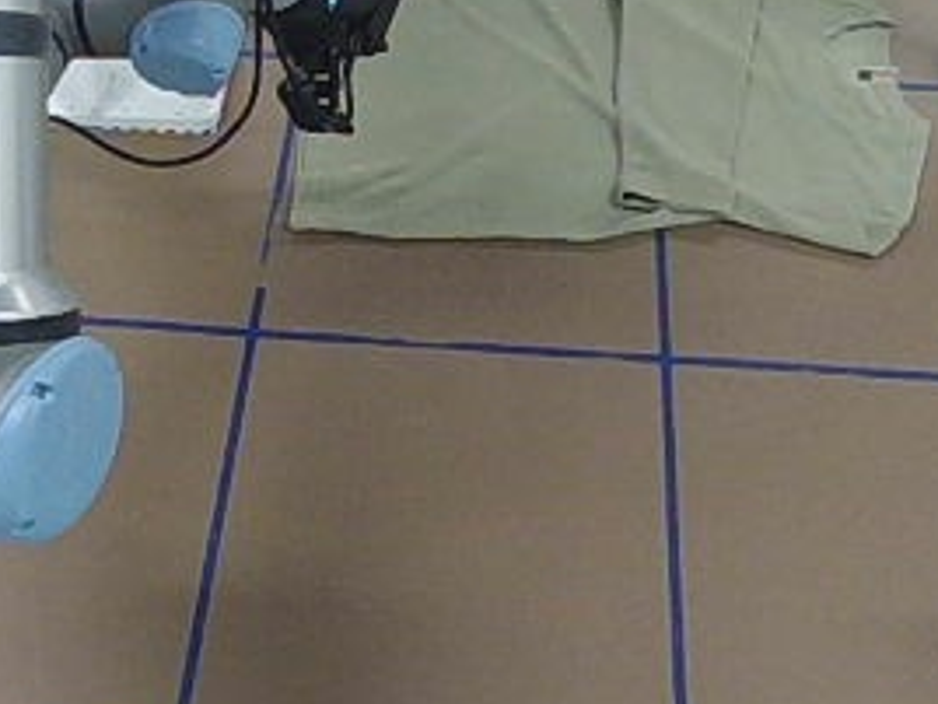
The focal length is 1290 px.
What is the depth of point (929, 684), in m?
1.05
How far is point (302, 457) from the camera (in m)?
1.17
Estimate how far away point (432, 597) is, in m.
1.09
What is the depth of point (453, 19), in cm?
151.6
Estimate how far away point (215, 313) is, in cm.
126.8
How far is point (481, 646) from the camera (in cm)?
106.7
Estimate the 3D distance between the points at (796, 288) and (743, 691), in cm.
43.5
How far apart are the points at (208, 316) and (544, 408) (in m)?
0.34
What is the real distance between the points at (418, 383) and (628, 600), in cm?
28.6
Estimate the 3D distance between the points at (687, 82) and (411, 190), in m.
0.35
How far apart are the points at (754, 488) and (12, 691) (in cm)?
65.7
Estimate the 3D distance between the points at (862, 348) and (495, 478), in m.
0.39
